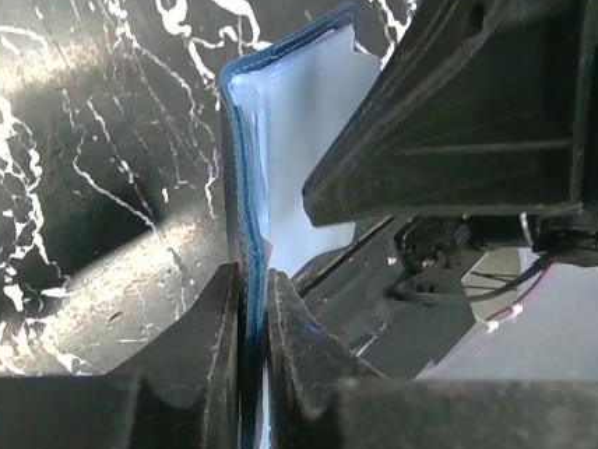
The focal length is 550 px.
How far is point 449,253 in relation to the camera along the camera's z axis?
470 mm

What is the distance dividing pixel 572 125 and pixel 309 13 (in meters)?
0.286

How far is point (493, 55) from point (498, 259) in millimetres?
402

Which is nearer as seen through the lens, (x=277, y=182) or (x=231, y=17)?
(x=277, y=182)

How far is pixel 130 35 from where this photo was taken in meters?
0.312

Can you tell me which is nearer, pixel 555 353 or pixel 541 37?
pixel 541 37

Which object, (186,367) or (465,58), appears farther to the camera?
(465,58)

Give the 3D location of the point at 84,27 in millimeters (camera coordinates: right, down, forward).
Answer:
(-120, -110, 295)

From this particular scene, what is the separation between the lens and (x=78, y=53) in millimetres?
293

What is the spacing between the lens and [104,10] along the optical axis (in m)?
0.302

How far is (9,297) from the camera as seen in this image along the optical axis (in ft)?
0.881

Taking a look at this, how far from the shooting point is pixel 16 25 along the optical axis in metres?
0.274

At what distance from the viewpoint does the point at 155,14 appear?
0.322 metres

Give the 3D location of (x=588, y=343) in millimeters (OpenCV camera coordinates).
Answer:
(315, 129, 616)

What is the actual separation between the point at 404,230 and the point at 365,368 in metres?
0.367

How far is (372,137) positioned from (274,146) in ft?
0.102

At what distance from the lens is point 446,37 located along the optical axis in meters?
0.142

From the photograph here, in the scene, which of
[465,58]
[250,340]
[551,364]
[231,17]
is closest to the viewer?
[250,340]

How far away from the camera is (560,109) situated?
147 mm

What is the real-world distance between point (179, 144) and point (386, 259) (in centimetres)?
19.2

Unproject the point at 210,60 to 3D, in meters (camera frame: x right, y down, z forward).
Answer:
(-0.057, -0.104, 0.343)

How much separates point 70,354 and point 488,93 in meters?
0.244

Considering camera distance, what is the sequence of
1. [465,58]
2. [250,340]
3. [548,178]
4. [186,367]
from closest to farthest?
[186,367]
[250,340]
[465,58]
[548,178]
